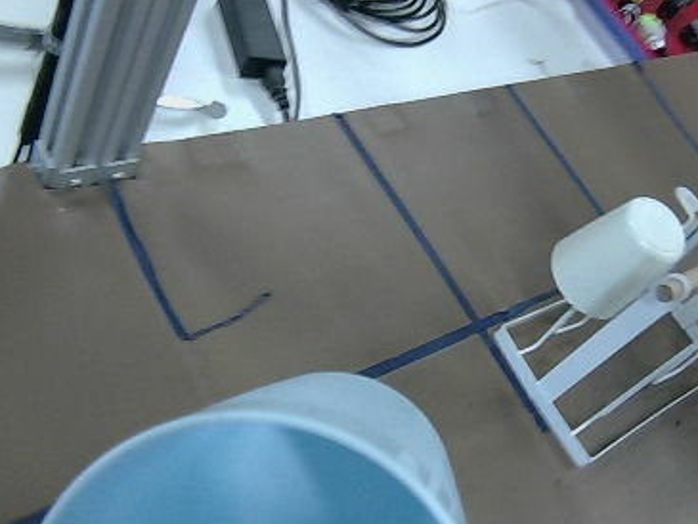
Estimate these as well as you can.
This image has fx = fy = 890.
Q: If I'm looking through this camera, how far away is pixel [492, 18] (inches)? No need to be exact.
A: about 46 in
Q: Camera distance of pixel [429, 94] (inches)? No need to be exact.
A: about 40 in
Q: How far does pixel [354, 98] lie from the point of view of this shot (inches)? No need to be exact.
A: about 38 in
